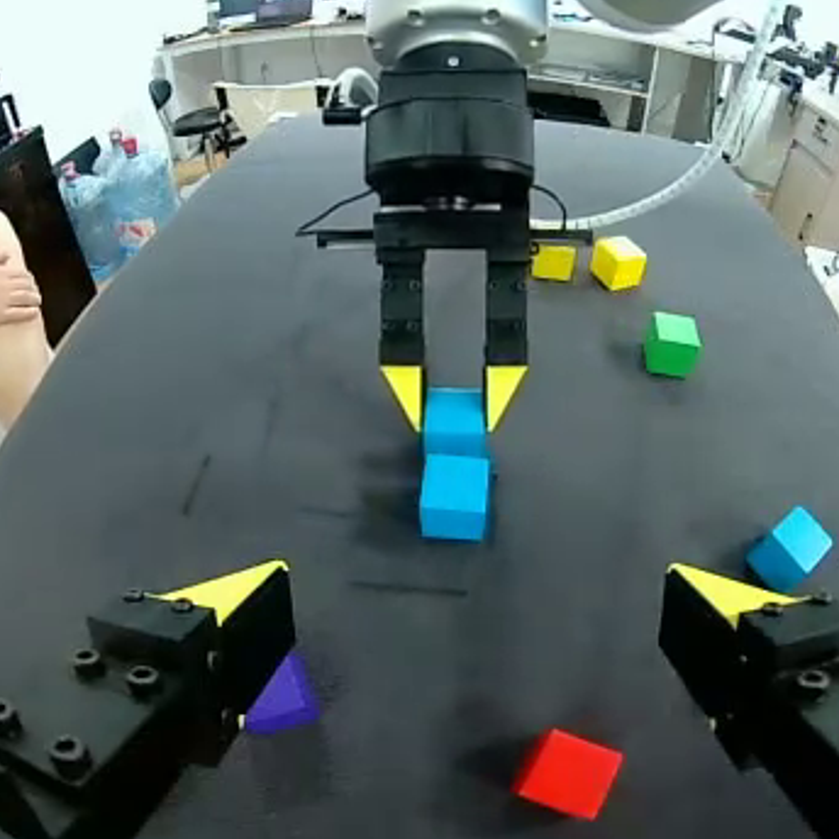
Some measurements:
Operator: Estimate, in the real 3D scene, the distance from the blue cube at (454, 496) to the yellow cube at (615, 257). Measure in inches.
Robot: 9.4 inches.
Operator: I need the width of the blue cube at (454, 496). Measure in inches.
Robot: 1.2 inches.
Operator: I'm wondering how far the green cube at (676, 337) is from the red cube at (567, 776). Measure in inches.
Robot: 10.3 inches.
